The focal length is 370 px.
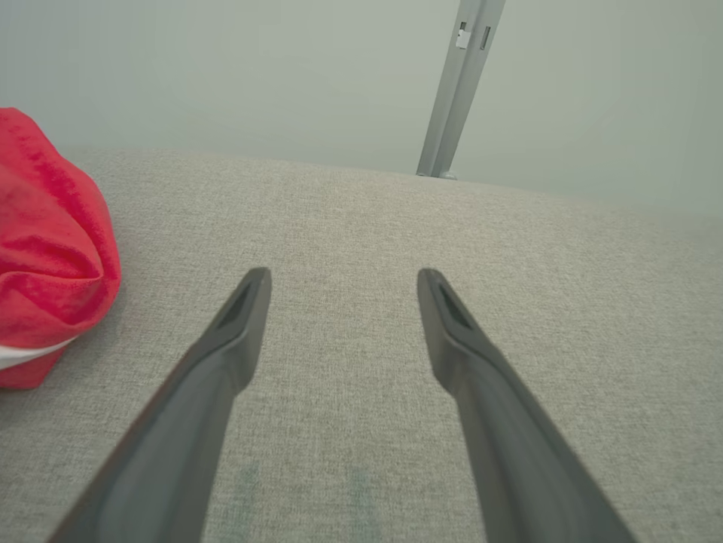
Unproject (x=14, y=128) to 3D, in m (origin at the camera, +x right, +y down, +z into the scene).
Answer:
(-0.201, -0.083, 0.188)

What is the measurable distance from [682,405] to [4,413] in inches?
13.83

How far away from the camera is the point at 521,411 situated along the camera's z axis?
0.217ft

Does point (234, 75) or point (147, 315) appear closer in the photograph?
point (147, 315)

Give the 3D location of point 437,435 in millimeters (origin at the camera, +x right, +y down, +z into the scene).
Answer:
(36, 79, 181)

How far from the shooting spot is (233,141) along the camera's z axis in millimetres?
669

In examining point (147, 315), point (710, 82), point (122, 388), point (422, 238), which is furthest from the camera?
point (710, 82)

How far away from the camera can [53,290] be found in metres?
0.146

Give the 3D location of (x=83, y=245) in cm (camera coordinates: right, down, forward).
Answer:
(-13.2, -1.2, 16.3)

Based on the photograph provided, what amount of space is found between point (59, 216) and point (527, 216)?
0.373 metres

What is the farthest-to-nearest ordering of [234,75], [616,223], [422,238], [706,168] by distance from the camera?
[706,168]
[234,75]
[616,223]
[422,238]

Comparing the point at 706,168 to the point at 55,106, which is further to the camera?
the point at 706,168

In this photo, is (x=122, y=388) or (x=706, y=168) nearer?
(x=122, y=388)

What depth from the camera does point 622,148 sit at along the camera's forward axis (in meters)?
0.731

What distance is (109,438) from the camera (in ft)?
0.499

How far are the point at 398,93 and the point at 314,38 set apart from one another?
166 mm

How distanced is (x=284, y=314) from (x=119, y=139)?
0.661 m

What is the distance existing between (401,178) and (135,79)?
0.523 meters

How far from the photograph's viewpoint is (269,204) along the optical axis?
0.309 metres

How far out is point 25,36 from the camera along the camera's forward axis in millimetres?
530

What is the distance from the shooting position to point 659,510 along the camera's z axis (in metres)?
0.173

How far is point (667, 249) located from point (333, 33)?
535 millimetres

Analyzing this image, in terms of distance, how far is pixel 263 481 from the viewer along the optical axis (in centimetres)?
15.3
